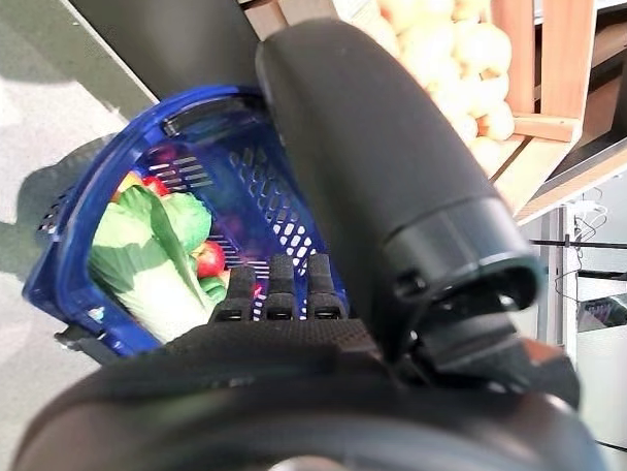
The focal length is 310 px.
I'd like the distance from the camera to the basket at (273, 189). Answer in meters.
0.436 m
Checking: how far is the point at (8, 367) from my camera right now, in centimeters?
40.0 cm
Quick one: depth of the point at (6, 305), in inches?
15.5 in
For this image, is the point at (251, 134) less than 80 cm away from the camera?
yes
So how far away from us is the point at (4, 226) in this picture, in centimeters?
38.4 cm
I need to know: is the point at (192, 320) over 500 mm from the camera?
no
